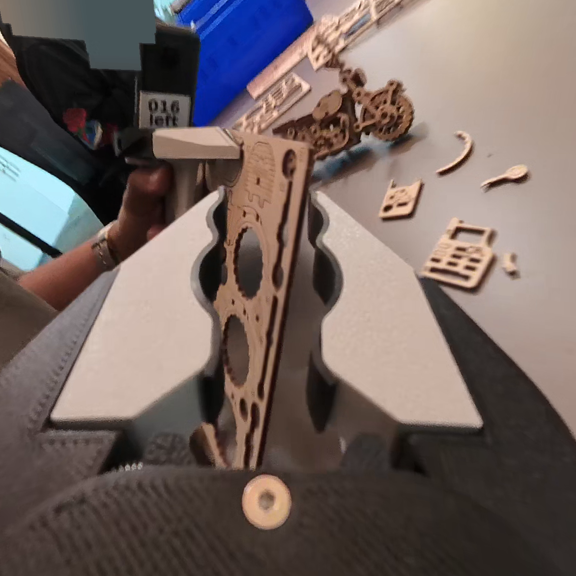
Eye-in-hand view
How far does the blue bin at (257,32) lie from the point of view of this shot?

57.0 centimetres

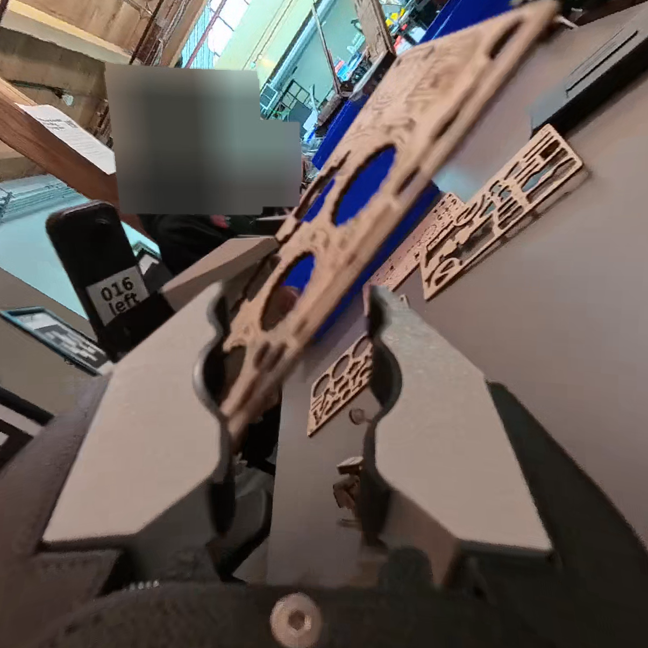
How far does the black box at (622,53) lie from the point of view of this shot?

35.5 centimetres

